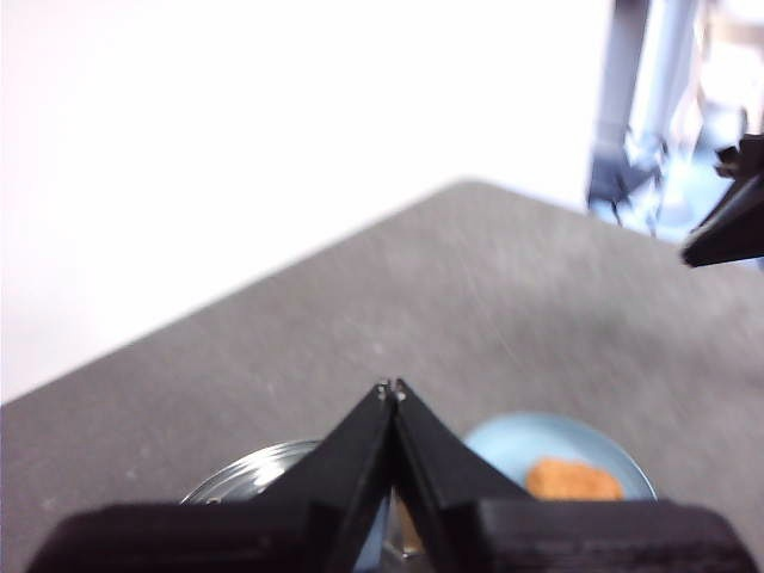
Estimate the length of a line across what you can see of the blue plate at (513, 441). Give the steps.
Physical size: about 17.5 cm
Edge pixels: (466, 440), (635, 462)
Size in the image = sqrt((635 - 466)^2 + (462 - 440)^2) = 170 px
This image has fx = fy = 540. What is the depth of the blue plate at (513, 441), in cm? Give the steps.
Distance = focal length * physical size / size in the image = 540 * 17.5 / 170 = 55.6 cm
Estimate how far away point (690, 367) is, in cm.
70.2
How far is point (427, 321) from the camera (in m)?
0.803
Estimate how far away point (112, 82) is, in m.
0.660
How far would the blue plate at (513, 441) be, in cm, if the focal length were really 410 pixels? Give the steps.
Distance = focal length * physical size / size in the image = 410 * 17.5 / 170 = 42.2 cm
